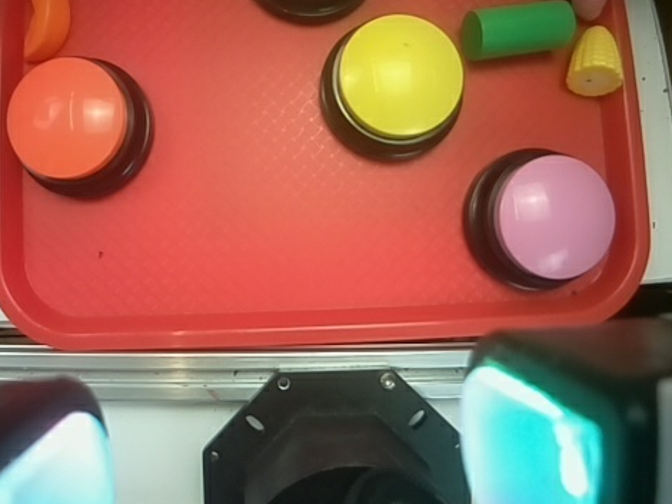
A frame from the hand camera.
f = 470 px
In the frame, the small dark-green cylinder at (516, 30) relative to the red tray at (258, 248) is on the right.
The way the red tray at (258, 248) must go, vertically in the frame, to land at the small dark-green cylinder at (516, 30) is up.
